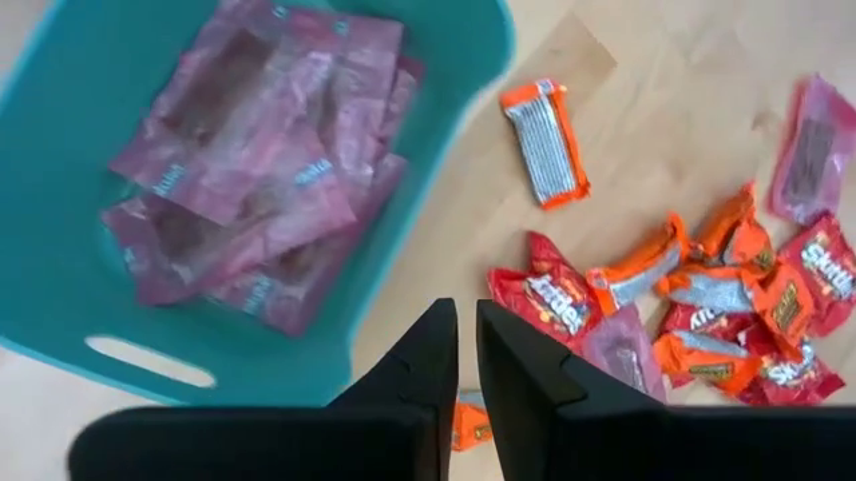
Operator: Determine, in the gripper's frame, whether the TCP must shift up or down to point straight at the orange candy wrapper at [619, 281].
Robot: The gripper should go down.
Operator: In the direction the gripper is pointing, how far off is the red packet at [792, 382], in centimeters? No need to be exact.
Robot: Roughly 16 centimeters.
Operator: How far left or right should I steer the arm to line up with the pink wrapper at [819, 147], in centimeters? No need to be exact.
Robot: For the pink wrapper at [819, 147]: 29 centimeters right.
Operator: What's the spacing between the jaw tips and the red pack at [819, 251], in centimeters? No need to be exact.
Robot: The red pack at [819, 251] is 37 centimeters away.
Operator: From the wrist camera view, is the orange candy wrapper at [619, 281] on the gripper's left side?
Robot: no
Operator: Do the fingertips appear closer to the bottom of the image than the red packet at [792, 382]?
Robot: No.
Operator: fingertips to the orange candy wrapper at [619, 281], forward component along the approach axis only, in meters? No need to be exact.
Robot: 0.15 meters forward.
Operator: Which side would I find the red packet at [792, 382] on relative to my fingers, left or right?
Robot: I'm going with right.
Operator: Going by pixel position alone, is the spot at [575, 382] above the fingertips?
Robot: No.
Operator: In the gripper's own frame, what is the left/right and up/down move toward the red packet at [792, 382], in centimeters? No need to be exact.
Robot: It's 25 centimeters right and 15 centimeters down in the gripper's frame.
